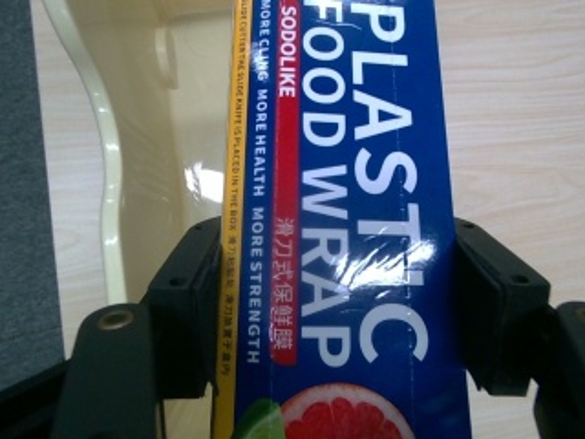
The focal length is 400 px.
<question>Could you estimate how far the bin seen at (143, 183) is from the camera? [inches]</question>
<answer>It's about 9.9 in away.</answer>
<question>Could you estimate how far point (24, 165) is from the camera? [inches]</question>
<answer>It's about 38.2 in away.</answer>
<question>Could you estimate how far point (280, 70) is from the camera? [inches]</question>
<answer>It's about 3.9 in away.</answer>
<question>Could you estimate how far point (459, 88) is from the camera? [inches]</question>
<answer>It's about 15.4 in away.</answer>
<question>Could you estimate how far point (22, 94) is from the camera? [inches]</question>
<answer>It's about 38.6 in away.</answer>
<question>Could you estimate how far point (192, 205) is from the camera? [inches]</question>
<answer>It's about 13.8 in away.</answer>
